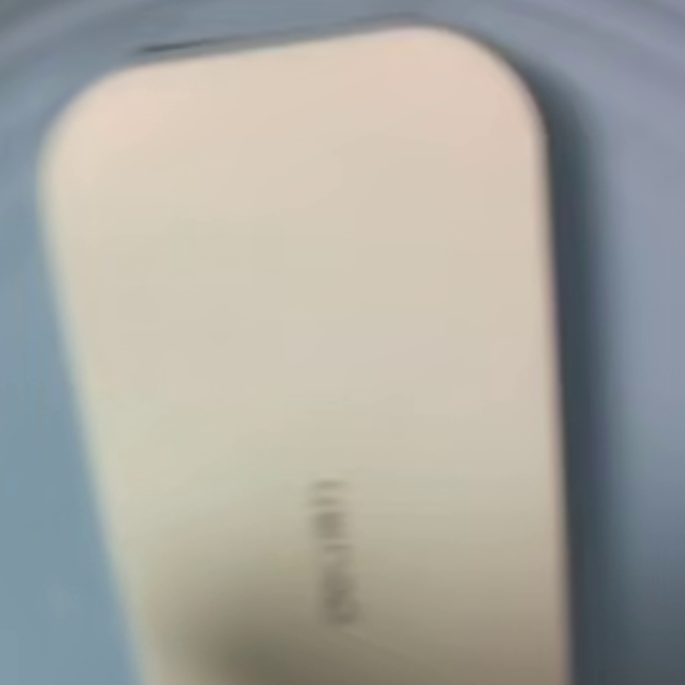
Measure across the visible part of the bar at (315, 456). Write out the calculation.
Real size ≈ 6.1 cm
Opposite edges: (94, 473), (559, 439)
Apparent size = √((559 - 94)² + (473 - 439)²) = 466 px
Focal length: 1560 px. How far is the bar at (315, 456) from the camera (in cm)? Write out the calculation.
Depth = focal length × real size / apparent size = 1560 × 6.1 / 466 = 20.4 cm
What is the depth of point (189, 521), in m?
0.215
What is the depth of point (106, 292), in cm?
20.0
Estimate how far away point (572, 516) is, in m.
0.234
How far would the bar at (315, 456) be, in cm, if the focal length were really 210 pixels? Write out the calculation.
Depth = focal length × real size / apparent size = 210 × 6.1 / 466 = 2.7 cm
